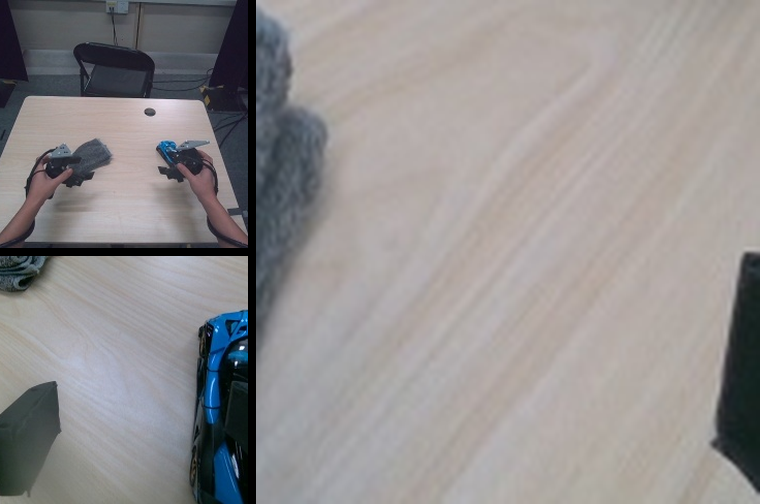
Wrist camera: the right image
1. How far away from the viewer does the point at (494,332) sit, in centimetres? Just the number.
19.2
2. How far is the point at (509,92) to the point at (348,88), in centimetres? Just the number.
4.7
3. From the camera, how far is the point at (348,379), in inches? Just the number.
6.7
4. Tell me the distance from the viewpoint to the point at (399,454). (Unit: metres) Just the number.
0.165
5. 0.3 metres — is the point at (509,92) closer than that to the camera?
Yes.
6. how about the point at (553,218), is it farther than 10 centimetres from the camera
Yes.
